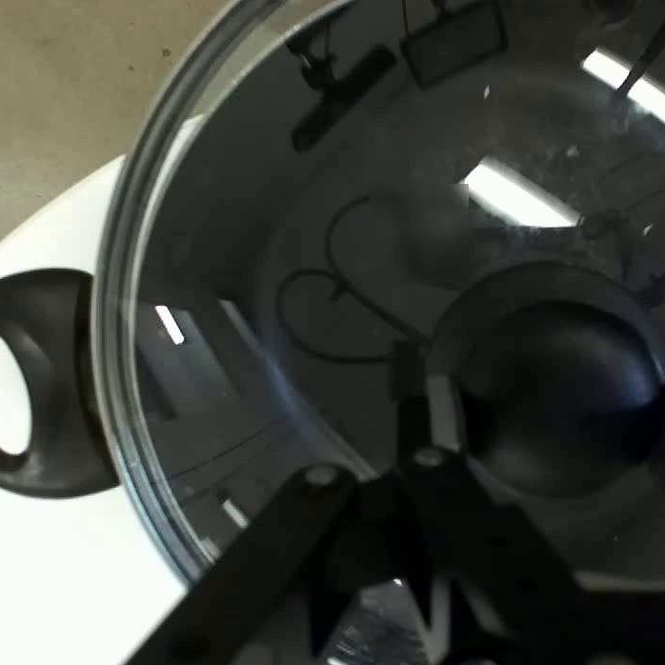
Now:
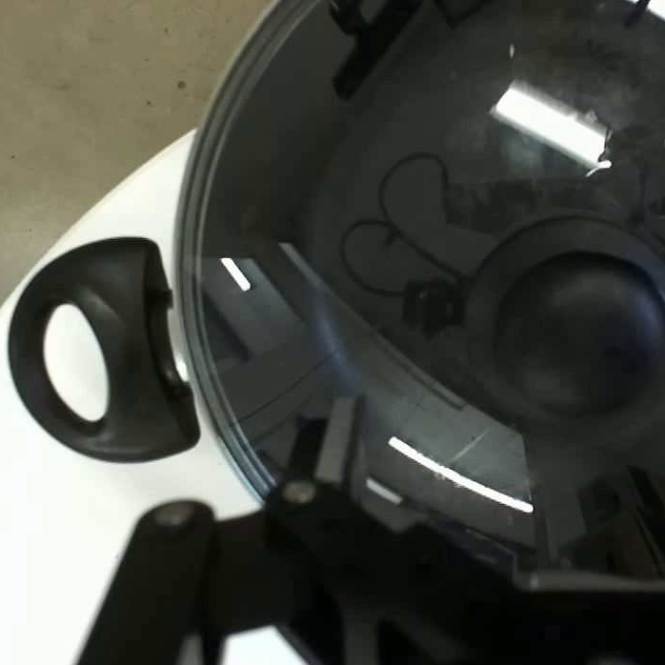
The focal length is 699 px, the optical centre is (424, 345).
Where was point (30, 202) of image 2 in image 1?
[0, 159]
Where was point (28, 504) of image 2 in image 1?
out of view
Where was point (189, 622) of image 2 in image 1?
on the gripper
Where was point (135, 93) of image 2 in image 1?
[118, 57]
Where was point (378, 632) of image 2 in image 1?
on the gripper
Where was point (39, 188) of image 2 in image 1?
[11, 145]
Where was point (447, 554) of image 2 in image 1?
on the gripper
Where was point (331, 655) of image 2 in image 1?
on the gripper
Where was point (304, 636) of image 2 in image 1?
on the gripper
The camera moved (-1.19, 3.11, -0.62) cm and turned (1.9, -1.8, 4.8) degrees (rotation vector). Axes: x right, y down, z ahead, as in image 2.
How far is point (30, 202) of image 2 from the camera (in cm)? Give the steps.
Same point in image 1: (0, 159)
Lens distortion: small
Corrected for the turn = (0, 159) rotated by (-1.9, 1.8, -4.8) degrees = (20, 221)
Shift in y = 221 - 202 = 19 px
Pixels from centre = 221 - 345 = -124 px
Depth = (focal length · move down - pixels from centre · move ahead) / shift = (699 · 3.11 - (-124) · (-0.62)) / 19 = (2173.89 - 76.88) / 19 = 2097.01 / 19 = 110.4 cm
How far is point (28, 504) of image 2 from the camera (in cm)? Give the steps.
Same point in image 1: out of view, so can't triangulate
Depth by eye ≈ 39.5 cm
